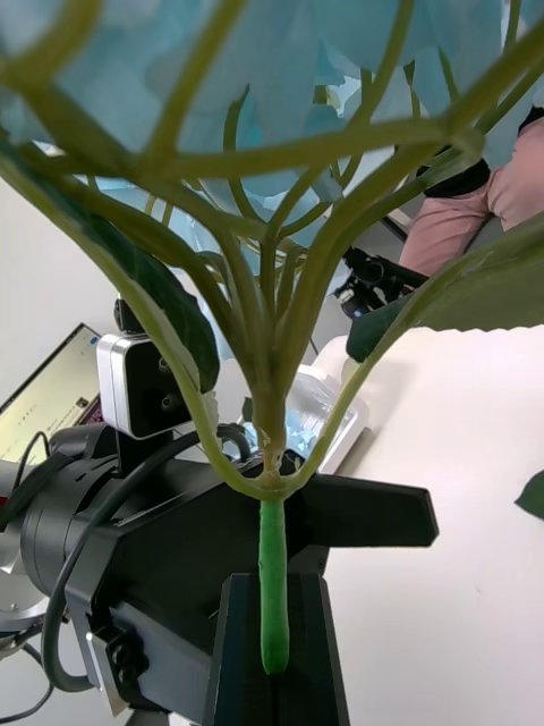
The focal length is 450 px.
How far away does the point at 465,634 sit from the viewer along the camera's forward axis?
370mm

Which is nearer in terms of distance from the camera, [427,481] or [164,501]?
[164,501]

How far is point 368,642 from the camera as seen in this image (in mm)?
447

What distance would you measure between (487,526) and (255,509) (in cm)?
31.8

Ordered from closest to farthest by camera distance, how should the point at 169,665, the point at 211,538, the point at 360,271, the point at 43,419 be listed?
1. the point at 169,665
2. the point at 211,538
3. the point at 360,271
4. the point at 43,419

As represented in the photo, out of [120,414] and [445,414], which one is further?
[445,414]

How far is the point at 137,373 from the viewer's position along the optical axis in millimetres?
180

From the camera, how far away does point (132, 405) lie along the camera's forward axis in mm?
181

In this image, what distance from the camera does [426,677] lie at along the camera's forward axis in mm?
375

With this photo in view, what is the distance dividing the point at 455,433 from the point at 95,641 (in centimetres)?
47.4

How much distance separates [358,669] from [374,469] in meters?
0.25

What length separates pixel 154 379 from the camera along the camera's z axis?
0.612ft

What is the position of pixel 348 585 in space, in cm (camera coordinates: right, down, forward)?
(9.7, 26.1, 52.3)

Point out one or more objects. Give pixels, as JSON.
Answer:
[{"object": "stem", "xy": [273, 568]}]

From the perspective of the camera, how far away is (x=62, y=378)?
2.15 meters

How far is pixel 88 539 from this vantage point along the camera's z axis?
0.534 ft

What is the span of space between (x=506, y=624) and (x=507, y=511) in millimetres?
98

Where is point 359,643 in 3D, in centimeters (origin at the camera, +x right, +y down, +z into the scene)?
(9.7, 28.9, 45.6)
